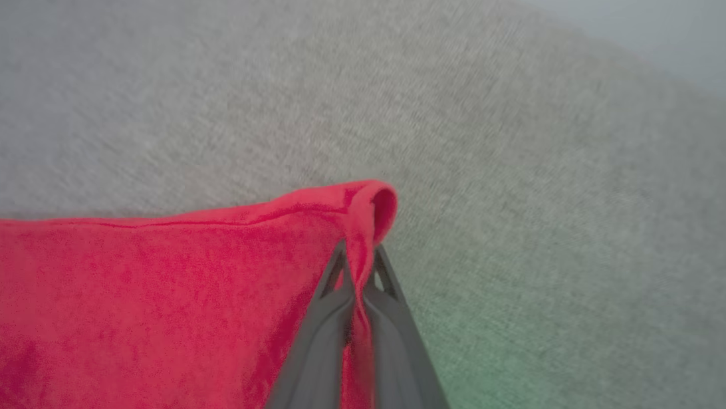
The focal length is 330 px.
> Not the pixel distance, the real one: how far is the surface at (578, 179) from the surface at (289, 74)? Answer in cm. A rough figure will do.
My estimate is 13 cm.
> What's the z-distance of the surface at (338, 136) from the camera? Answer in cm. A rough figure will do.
13 cm or so.
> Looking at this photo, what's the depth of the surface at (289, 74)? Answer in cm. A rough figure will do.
Close to 13 cm.
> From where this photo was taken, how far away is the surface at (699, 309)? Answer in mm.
The depth is 126 mm.
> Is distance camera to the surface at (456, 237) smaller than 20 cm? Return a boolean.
True
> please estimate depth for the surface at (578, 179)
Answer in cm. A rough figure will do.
Roughly 13 cm from the viewpoint.
